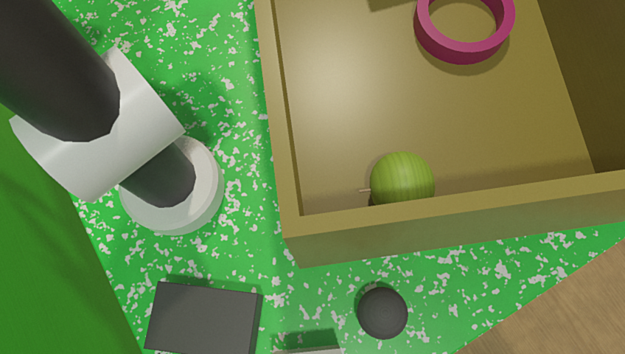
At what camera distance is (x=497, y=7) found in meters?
0.480

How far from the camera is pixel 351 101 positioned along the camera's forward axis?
1.530 feet

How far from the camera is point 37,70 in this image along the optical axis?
210mm

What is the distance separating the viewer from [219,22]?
0.502 m

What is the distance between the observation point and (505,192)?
0.264m

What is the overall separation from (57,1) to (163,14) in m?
0.124

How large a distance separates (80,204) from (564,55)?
1.629 ft

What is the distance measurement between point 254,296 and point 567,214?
0.807ft

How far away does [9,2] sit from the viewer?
0.186 m

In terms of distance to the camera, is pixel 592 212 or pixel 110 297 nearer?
pixel 592 212

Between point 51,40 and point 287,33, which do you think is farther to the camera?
point 287,33

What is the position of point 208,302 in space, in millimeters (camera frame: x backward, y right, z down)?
(-381, -86, 103)

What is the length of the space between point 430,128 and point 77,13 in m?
0.401

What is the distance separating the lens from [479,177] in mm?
439

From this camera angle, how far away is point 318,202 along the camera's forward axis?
437mm

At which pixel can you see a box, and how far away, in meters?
(203, 320), 0.377 meters

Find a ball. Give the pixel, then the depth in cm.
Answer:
(382, 313), 36.8 cm

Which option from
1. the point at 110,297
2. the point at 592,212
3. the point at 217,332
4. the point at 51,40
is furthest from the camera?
the point at 110,297

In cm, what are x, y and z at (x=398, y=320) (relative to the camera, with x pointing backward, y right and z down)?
(-36.9, 6.9, 11.5)
